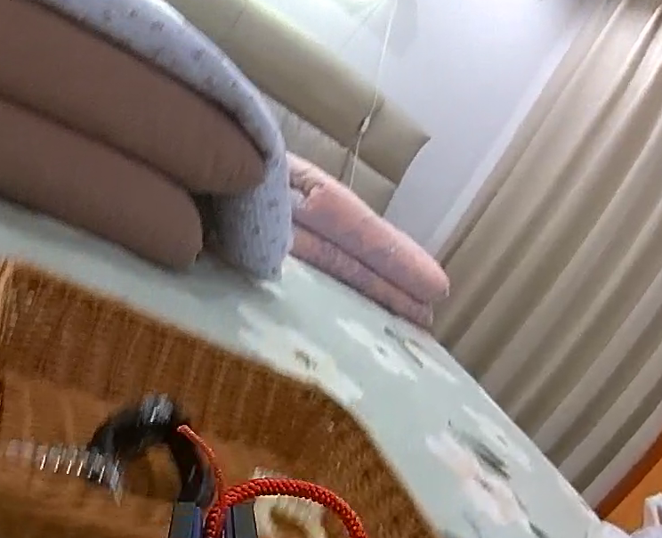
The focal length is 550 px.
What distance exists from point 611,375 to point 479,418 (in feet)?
3.10

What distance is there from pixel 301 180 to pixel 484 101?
141.0 centimetres

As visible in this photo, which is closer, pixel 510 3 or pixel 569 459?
pixel 569 459

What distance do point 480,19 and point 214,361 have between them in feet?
7.91

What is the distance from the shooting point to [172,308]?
563 mm

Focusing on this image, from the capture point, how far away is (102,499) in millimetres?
166

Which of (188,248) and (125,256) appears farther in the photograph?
(188,248)

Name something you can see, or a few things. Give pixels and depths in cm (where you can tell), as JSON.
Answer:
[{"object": "wicker basket", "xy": [16, 390], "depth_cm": 26.7}, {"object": "red braided cord bracelet", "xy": [301, 524]}]

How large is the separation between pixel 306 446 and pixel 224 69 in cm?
46.6

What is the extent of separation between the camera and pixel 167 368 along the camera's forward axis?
34.4cm

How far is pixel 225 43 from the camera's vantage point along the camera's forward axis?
5.454ft

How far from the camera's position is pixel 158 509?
0.589ft

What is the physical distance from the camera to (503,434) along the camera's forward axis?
116.1 cm

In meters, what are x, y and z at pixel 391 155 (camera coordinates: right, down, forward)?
(0.253, -0.458, 2.180)

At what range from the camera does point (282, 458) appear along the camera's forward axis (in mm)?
397

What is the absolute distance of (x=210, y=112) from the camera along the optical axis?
660mm

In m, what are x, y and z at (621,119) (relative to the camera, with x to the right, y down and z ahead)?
(1.258, -0.680, 2.069)
